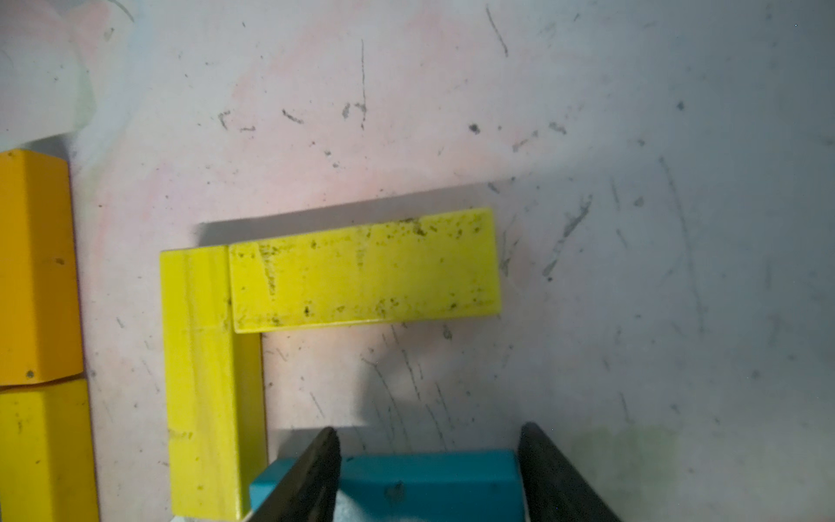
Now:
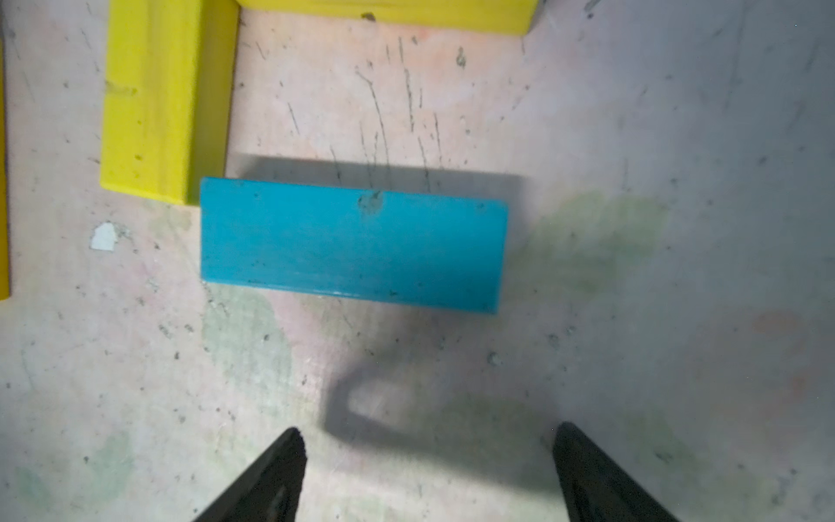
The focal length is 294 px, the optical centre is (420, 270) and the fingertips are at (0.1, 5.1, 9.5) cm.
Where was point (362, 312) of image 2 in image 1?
out of view
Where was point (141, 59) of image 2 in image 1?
[193, 409]
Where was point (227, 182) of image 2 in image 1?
[271, 485]
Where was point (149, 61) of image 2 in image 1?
[199, 409]
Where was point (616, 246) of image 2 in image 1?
[637, 477]
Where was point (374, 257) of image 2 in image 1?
out of view
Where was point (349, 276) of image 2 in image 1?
out of view
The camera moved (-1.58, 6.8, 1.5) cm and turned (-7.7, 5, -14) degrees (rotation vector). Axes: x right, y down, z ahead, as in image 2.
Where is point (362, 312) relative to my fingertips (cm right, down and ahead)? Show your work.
Same point in image 1: out of view, so can't triangulate
Depth ~ 10.2 cm
Right of the camera = (x - centre x) * depth / focal length = (362 - 420) * 10.2 / 294 = -2.0 cm
Down from the camera = (y - centre y) * depth / focal length = (312 - 270) * 10.2 / 294 = 1.5 cm
Offset = (right, down, depth) - fingertips = (-2.0, 1.5, 10.2) - (0.1, 5.1, 9.5) = (-2.1, -3.6, 0.7) cm
Between the fingers? no
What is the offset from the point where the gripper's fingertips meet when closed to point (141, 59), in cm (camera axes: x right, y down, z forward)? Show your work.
Same point in image 1: (193, 409)
Lens distortion: small, but non-square pixels can throw off triangulation
Depth ~ 8.6 cm
Right of the camera ~ -8.2 cm
Down from the camera ~ -5.8 cm
Offset = (right, down, depth) - fingertips = (-8.2, -5.8, 8.6) - (0.1, 5.1, 9.5) = (-8.3, -10.9, -0.9) cm
Between the fingers? no
